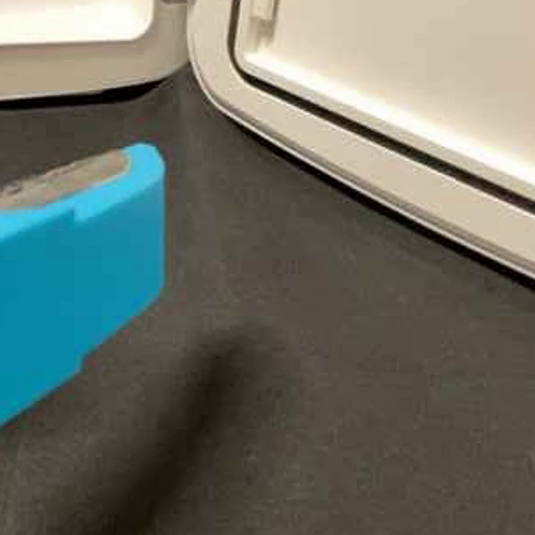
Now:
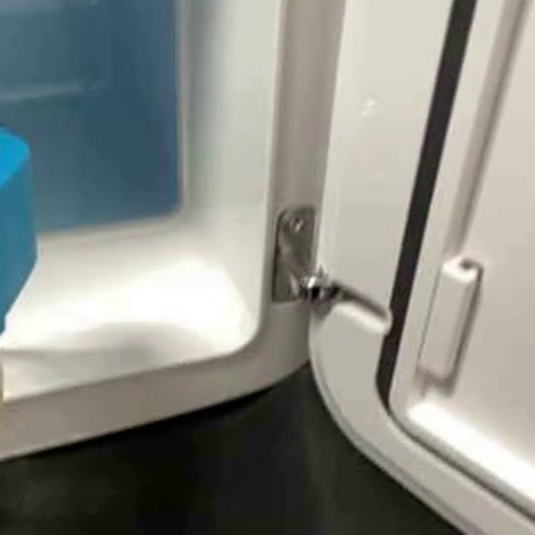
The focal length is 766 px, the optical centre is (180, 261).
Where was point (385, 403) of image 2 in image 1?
[233, 57]
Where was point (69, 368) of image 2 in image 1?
[12, 42]
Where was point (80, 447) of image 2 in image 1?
[18, 106]
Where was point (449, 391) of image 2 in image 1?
[272, 33]
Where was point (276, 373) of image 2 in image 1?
[167, 66]
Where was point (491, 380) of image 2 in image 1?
[295, 16]
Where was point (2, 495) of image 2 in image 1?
out of view
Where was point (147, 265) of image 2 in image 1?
[74, 1]
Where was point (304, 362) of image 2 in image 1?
[186, 65]
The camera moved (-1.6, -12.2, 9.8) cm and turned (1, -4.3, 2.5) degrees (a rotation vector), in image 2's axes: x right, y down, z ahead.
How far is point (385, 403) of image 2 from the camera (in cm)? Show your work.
In image 1: (233, 57)
Lens distortion: small
With the camera's turn undone = (233, 57) rotated by (-1, 4.3, -2.5) degrees = (282, 66)
Shift in y = 66 - 403 = -337 px
Pixels from centre = 66 - 261 = -195 px
Depth = (focal length * move down - pixels from centre * move ahead) / shift = (766 * (-12.2) - (-195) * 9.8) / (-337) = (-9345.2 - (-1911)) / (-337) = -7434.2 / (-337) = 22.1 cm
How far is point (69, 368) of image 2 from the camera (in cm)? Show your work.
In image 1: (12, 42)
Lens distortion: small
With the camera's turn undone = (12, 42) rotated by (-1, 4.3, -2.5) degrees = (63, 65)
Shift in y = 65 - 368 = -303 px
Pixels from centre = 65 - 261 = -196 px
Depth = (focal length * move down - pixels from centre * move ahead) / shift = (766 * (-12.2) - (-196) * 9.8) / (-303) = (-9345.2 - (-1920.8)) / (-303) = -7424.4 / (-303) = 24.5 cm
